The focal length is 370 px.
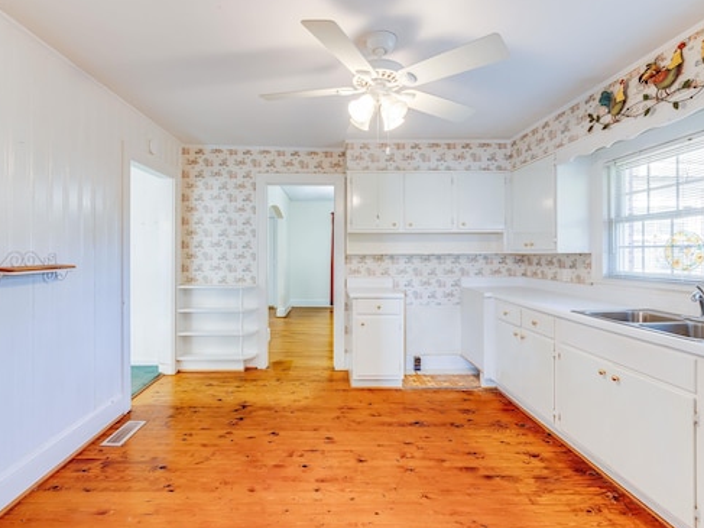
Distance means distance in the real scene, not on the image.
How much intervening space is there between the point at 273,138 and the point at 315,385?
7.92ft

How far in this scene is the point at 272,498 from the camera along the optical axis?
1.91 m

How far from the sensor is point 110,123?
249 centimetres

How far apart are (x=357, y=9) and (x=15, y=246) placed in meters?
2.04

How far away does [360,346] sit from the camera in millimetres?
3389

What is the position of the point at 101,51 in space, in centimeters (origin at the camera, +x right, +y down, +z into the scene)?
(-144, -122, 196)

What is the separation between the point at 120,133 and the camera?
103 inches

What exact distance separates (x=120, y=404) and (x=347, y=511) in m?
1.93

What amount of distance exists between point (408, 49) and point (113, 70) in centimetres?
182

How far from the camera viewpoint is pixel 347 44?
1.48 m

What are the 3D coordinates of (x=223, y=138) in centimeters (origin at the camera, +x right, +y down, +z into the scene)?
(-130, -126, 355)

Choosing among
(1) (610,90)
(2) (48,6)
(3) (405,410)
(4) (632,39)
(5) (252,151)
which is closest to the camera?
(2) (48,6)

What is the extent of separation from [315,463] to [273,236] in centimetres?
496

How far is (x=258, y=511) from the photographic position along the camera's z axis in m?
1.81

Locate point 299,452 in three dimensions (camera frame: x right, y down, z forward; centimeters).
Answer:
(-34, 118, 234)

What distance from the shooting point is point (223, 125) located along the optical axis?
3.17m

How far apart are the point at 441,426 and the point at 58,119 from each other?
3.19 metres

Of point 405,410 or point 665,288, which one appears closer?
point 665,288

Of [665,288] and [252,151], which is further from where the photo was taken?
[252,151]

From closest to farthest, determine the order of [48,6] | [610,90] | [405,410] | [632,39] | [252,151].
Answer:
[48,6] < [632,39] < [610,90] < [405,410] < [252,151]

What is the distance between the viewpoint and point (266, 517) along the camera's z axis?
5.84 ft

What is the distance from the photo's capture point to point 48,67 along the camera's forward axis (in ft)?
6.28

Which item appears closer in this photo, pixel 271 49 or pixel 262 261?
pixel 271 49
